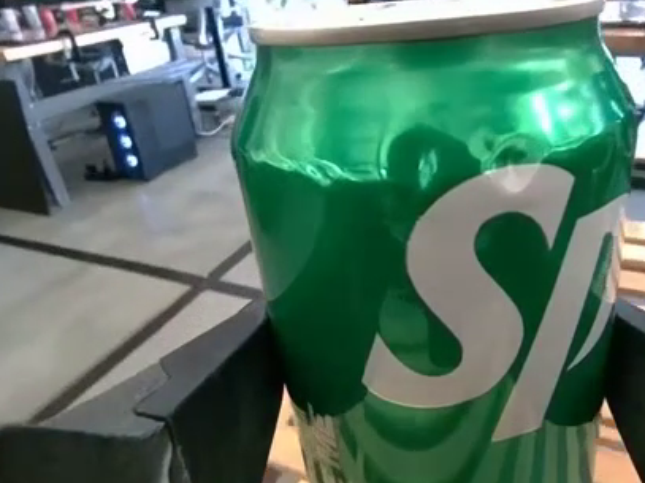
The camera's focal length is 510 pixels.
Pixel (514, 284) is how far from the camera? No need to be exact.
I'd estimate 7 cm.

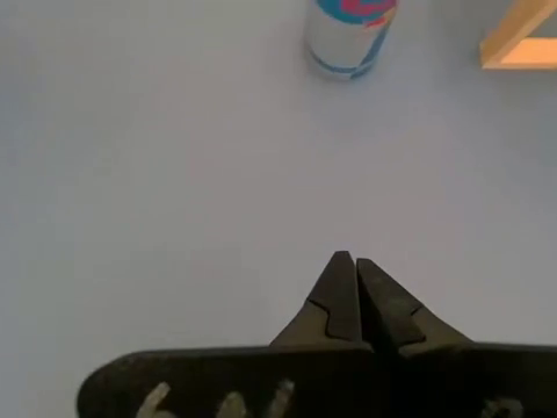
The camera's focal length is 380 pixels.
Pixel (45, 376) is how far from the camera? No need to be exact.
I'd estimate 22 cm.

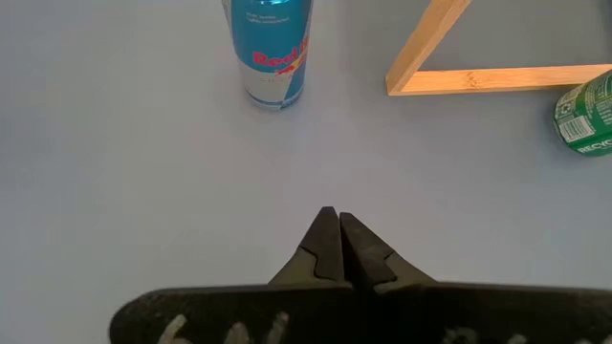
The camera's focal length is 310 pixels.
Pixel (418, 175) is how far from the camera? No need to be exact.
I'd estimate 27 cm.

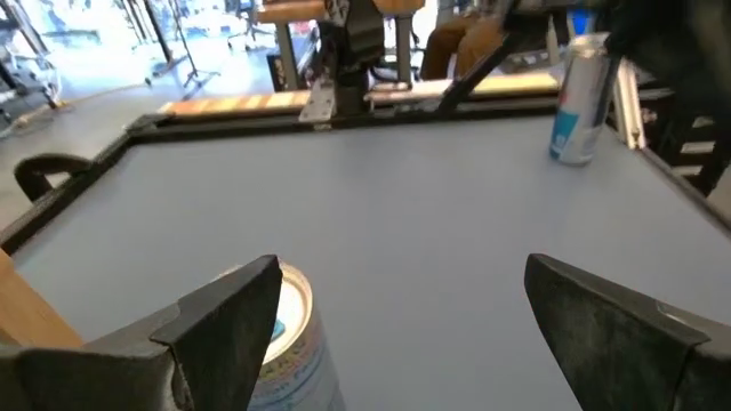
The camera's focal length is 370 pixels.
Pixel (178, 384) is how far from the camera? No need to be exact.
I'd estimate 6 cm.

